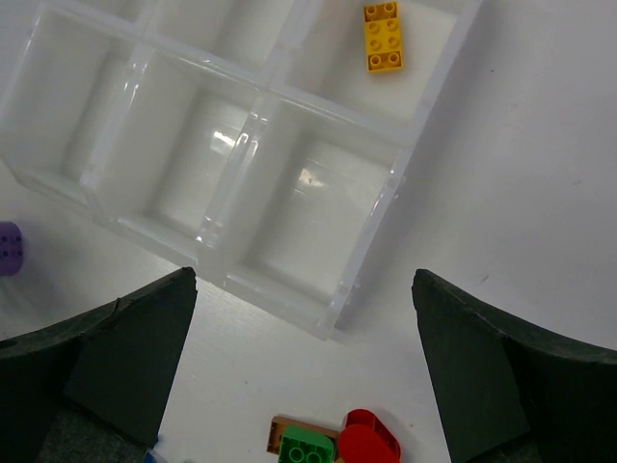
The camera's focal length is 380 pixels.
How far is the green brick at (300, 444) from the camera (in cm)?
34.3
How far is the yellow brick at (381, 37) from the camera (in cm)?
34.7
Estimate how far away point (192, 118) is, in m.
0.39
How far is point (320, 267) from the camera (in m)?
0.37
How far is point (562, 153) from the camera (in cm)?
33.3
